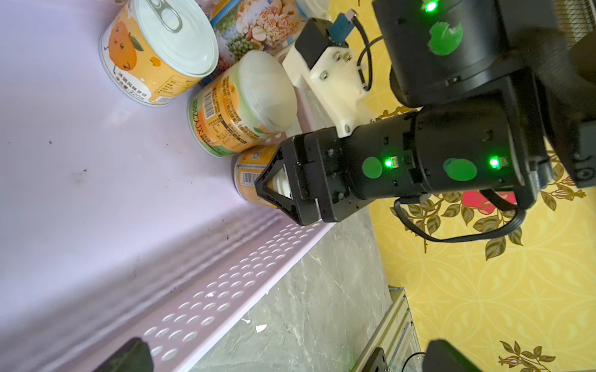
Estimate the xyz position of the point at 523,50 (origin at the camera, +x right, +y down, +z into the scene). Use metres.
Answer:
(0.105, -0.059, 0.142)

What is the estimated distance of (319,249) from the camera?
17.27 inches

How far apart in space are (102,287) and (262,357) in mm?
177

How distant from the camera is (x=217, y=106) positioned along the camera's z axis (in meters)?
0.27

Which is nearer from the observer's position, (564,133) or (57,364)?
(564,133)

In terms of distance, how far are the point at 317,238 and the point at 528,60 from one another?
198 millimetres

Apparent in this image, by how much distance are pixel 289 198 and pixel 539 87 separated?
17.2 cm

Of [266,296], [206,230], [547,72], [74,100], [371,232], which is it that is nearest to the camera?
[547,72]

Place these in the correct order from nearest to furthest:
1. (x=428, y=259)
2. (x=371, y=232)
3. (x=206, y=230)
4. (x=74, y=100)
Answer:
(x=74, y=100)
(x=206, y=230)
(x=371, y=232)
(x=428, y=259)

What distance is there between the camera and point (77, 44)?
21.8cm

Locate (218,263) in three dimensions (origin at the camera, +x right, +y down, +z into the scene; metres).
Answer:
(-0.079, 0.072, 0.280)

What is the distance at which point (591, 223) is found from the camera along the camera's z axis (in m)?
0.53

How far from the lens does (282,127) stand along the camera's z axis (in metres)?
0.28

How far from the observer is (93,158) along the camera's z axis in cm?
20.8

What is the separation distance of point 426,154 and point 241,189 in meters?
0.19

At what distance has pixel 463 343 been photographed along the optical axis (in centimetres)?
64.2

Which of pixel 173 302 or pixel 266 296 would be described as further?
pixel 266 296

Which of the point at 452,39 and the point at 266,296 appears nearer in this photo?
the point at 452,39

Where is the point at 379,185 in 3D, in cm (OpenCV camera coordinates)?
(5.8, 0.0, 21.2)

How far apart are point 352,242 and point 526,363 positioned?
1.377 ft

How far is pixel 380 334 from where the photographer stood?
537 mm

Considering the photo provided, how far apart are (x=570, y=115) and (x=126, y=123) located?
28.4cm

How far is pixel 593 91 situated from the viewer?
131 millimetres
